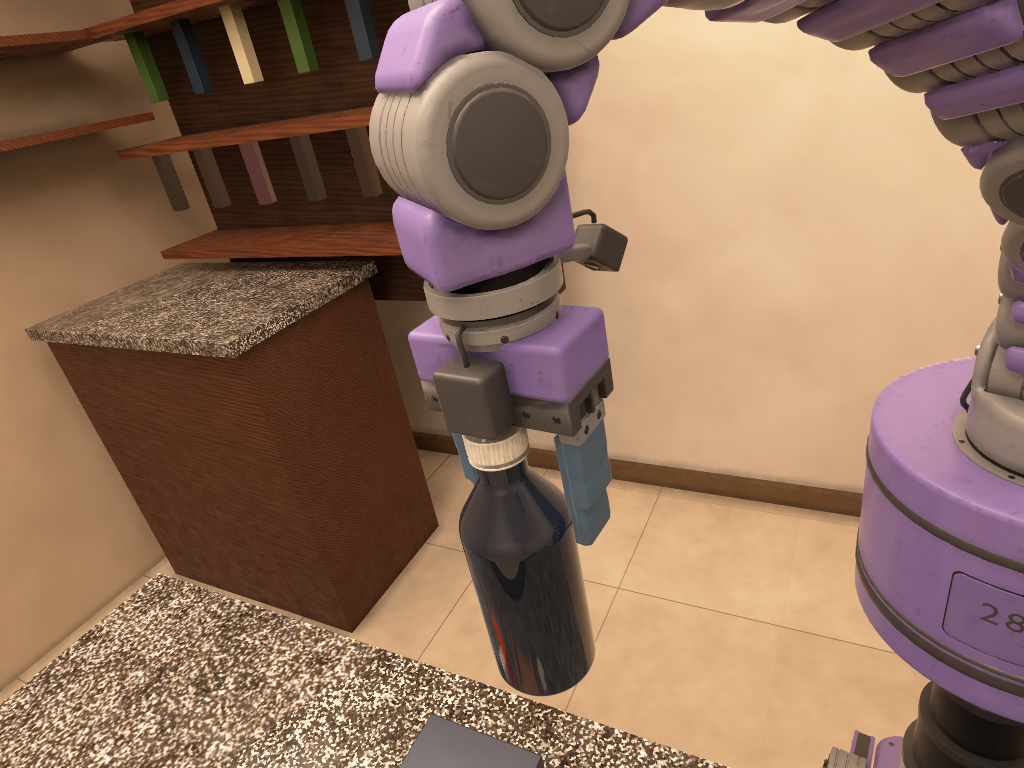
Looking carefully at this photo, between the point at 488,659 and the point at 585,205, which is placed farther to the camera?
the point at 585,205

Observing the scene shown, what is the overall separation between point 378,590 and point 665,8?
2.02 meters

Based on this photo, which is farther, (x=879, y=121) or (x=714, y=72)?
(x=714, y=72)

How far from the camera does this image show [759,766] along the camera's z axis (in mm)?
1561

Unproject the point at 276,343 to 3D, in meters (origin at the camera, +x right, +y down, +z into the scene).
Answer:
(-0.648, -0.111, 1.771)

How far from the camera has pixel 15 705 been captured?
1016 millimetres

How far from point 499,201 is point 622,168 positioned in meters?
1.89

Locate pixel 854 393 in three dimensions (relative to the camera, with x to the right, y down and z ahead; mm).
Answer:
(1090, 30, 2050)

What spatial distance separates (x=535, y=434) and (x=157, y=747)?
1.96 m

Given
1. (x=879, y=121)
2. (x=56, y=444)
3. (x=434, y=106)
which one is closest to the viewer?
(x=434, y=106)

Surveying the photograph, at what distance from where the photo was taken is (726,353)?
217.7 centimetres

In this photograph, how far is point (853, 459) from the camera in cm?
216.1

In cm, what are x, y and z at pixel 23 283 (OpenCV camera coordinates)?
(-163.0, -33.5, 215.0)

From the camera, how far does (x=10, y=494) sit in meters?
2.16

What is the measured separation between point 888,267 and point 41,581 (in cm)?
294.8

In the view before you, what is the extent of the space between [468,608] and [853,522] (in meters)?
1.34

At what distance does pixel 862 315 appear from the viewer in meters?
1.92

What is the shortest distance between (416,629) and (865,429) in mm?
1604

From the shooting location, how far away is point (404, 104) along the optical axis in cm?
26.4

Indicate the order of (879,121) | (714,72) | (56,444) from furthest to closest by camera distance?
(56,444)
(714,72)
(879,121)

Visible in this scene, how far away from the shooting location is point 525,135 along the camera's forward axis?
25.9 cm

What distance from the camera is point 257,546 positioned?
2.15 metres

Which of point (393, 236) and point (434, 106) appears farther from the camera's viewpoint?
point (393, 236)
